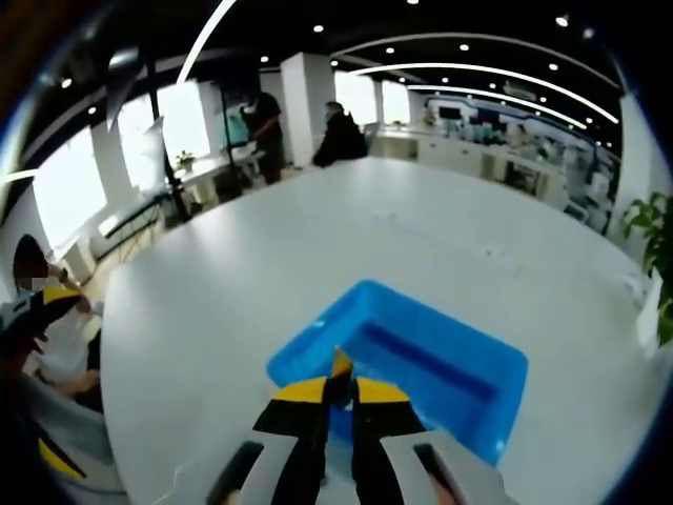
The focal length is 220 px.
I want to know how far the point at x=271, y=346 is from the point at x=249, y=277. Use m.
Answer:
Approx. 0.134 metres
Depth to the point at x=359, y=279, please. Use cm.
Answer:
Approx. 29.4 centimetres
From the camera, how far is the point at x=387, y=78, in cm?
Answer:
Approx. 379.4 centimetres
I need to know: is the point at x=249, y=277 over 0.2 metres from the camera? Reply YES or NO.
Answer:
YES
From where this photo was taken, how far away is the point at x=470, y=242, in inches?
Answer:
Approx. 13.7 inches
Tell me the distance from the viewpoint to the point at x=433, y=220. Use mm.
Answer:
Approx. 418 millimetres
